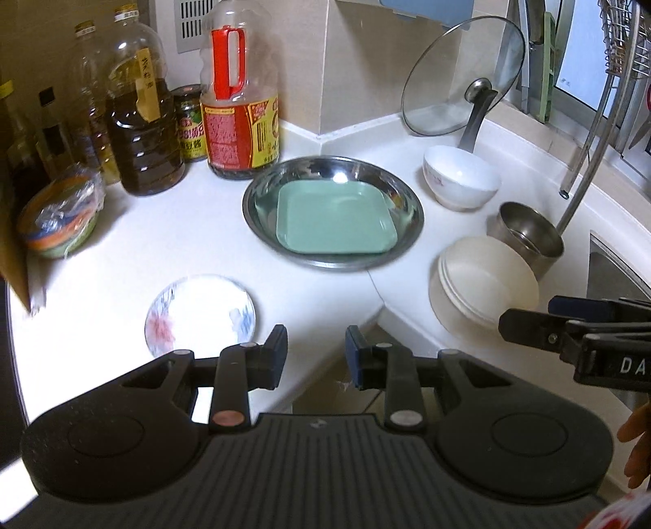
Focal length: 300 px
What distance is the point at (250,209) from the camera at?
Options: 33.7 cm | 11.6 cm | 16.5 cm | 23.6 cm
33.7 cm

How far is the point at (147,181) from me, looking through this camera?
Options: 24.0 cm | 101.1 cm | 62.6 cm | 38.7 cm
38.7 cm

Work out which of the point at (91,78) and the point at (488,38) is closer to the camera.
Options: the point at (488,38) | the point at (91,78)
the point at (91,78)

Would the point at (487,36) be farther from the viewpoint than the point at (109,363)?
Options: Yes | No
Yes

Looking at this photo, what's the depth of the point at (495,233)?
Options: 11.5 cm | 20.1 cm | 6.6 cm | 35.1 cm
35.1 cm

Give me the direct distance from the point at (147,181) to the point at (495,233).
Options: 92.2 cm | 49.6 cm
49.6 cm

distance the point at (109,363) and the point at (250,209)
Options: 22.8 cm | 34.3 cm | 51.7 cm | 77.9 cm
22.8 cm

